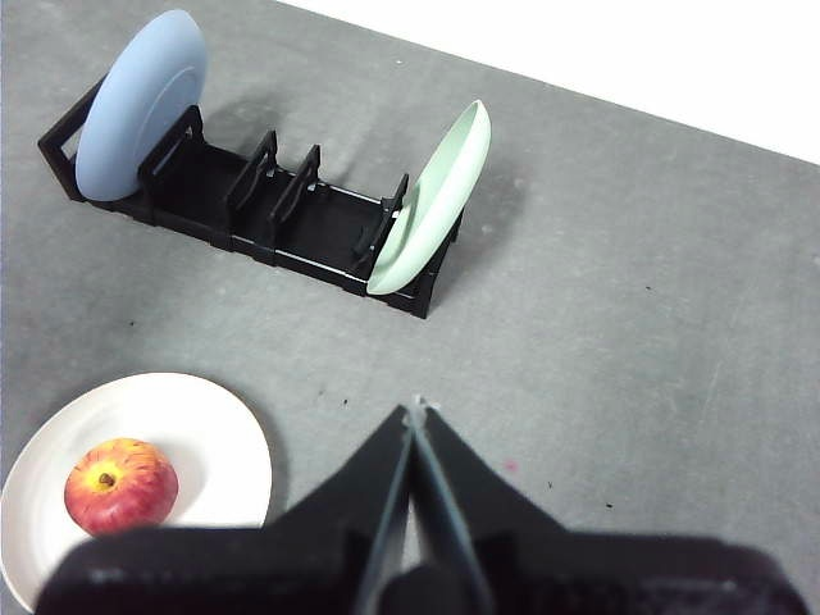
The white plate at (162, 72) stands 192 mm high.
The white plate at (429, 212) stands 199 mm high.
